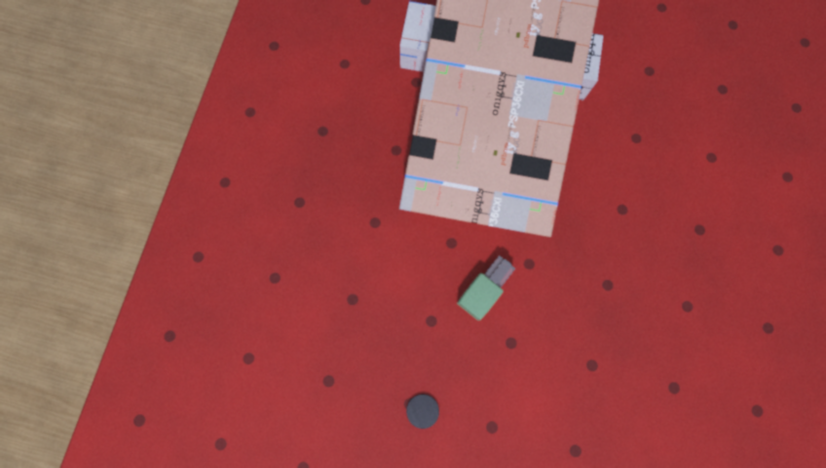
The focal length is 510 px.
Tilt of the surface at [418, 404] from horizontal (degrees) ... 0
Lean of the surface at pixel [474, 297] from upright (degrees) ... 89
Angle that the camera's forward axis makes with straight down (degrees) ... 11
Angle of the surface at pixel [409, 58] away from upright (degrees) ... 0
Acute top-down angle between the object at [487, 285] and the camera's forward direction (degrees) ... 36
